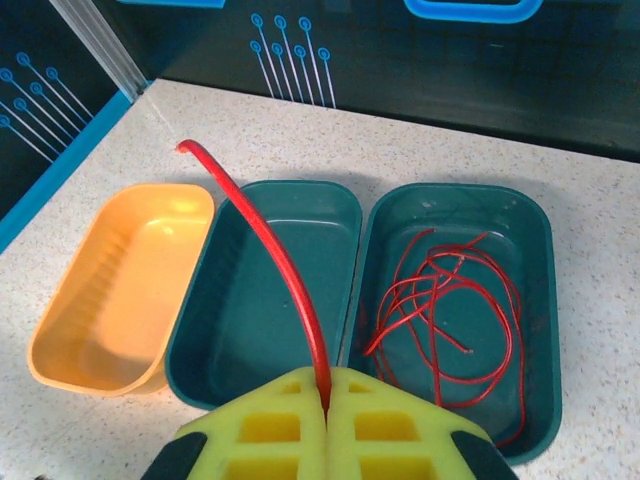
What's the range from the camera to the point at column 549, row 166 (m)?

I'd say 0.451m.

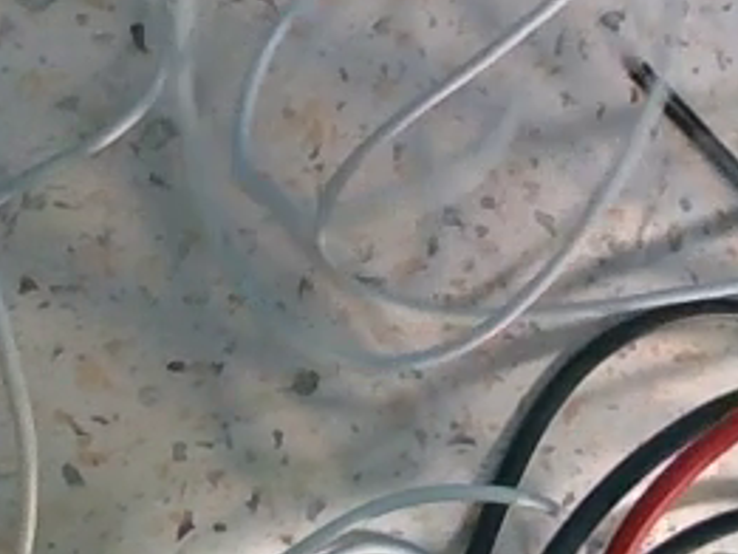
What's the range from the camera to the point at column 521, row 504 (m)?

I'd say 0.154m.

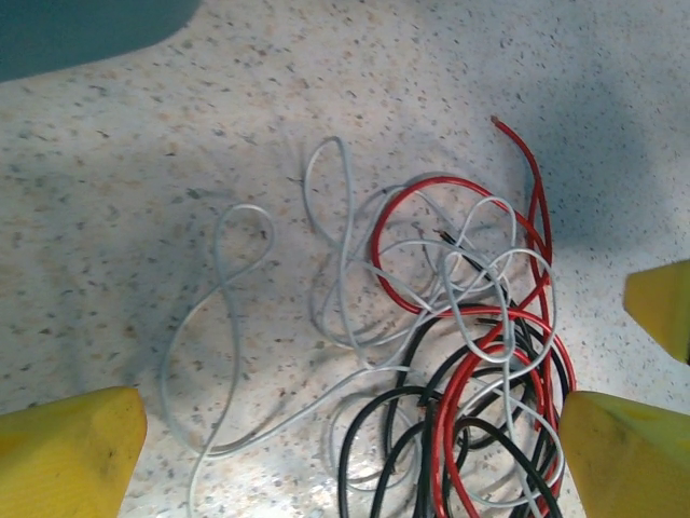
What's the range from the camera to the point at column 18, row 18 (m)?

I'd say 0.130m.

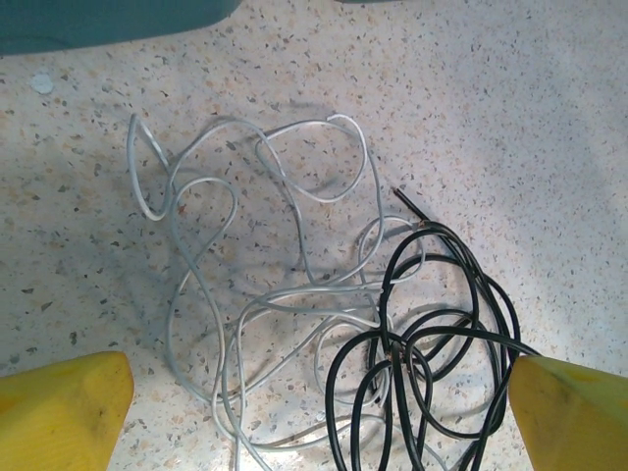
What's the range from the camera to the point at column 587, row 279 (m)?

I'd say 0.281m.

